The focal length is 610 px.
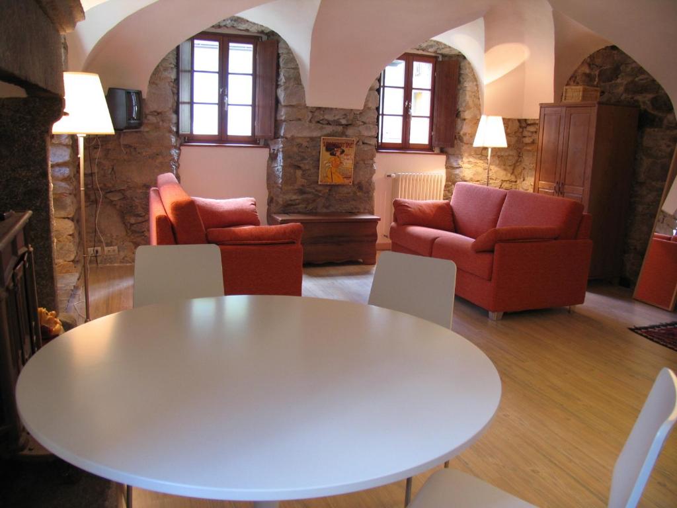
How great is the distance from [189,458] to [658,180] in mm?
5898

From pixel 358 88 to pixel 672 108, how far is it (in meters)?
3.08

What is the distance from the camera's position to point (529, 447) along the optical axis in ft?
9.18

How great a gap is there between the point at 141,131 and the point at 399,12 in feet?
9.15

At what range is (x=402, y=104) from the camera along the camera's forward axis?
7.48 m

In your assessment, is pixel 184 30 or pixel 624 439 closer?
pixel 624 439

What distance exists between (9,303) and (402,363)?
1434 millimetres

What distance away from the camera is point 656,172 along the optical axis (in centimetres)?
587

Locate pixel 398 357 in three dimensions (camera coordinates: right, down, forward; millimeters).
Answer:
(171, 296, 1730)

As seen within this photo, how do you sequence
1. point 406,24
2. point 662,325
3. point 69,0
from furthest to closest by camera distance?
point 406,24 → point 662,325 → point 69,0

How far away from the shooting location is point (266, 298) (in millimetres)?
2336

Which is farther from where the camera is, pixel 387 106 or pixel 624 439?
pixel 387 106

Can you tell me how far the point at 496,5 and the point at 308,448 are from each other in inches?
225

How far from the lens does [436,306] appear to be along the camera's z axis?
8.18 ft

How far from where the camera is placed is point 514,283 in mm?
4680

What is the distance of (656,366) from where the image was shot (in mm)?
3877

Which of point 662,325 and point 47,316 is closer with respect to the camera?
point 47,316

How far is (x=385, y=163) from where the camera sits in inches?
290

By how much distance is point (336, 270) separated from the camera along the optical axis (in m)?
6.28

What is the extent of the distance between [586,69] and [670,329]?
325 centimetres

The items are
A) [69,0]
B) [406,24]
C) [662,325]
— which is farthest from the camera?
[406,24]

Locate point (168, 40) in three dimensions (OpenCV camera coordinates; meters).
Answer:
(-1.57, -1.97, 5.59)

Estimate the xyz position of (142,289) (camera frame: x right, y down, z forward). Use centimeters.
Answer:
(-82, 15, 254)
